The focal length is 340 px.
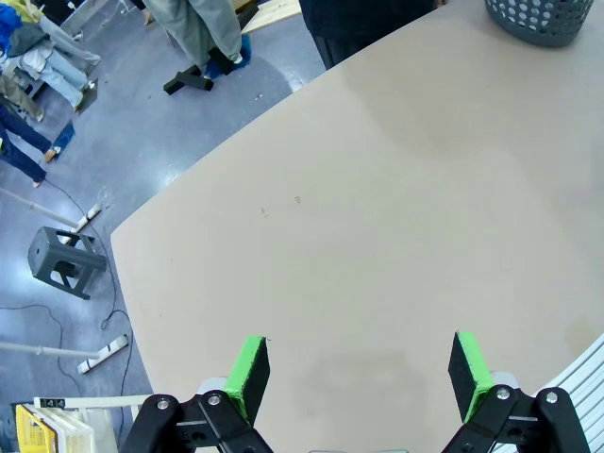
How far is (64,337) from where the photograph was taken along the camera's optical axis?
181.5cm

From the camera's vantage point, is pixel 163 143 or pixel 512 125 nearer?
pixel 512 125

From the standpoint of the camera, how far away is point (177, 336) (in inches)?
19.82

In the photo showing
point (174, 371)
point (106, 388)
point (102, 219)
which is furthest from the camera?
point (102, 219)

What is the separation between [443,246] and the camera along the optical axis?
0.404 metres

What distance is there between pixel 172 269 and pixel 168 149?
1.523 meters

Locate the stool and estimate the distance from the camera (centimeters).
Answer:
(61, 263), 165.9 centimeters

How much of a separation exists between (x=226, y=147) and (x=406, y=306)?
15.51 inches

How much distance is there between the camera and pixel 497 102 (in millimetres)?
426

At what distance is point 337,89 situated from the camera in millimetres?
529

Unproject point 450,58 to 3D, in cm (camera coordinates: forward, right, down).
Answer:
(47.3, 24.3, -28.3)

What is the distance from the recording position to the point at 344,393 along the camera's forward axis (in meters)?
0.394

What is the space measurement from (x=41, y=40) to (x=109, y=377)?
8.614 feet

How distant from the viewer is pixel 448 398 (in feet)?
1.142

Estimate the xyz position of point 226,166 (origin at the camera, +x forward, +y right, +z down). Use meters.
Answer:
(0.565, -0.129, -0.110)

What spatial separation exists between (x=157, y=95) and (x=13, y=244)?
2.062 m

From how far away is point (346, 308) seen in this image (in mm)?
426
